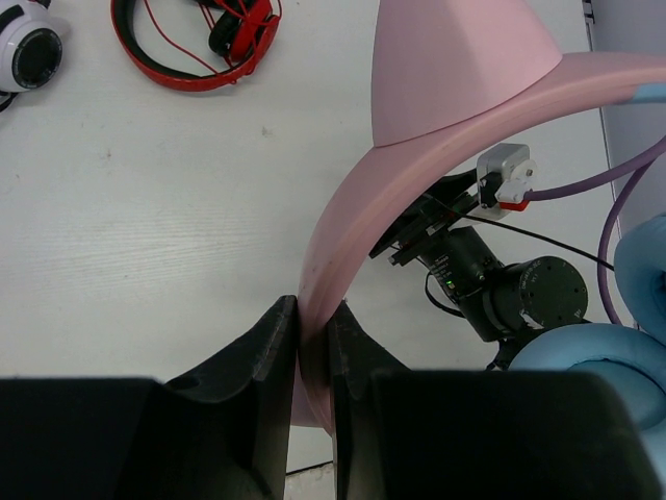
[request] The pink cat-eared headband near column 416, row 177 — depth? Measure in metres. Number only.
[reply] 0.096
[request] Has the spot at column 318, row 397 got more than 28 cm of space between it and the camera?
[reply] No
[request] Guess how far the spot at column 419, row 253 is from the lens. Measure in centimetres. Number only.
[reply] 38.1
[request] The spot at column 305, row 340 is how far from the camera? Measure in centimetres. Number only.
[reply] 11.9
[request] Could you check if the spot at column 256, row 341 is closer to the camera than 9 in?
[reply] Yes
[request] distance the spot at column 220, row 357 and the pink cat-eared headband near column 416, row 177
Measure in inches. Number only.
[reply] 2.4
